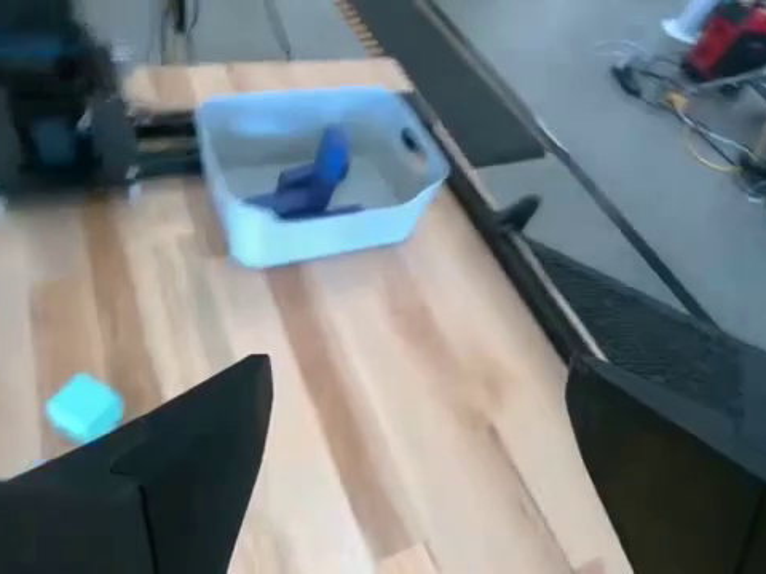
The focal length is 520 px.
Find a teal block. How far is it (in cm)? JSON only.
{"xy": [86, 404], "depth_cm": 31.9}
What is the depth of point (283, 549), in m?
0.33
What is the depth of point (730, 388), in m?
0.88
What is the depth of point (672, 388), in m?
0.85
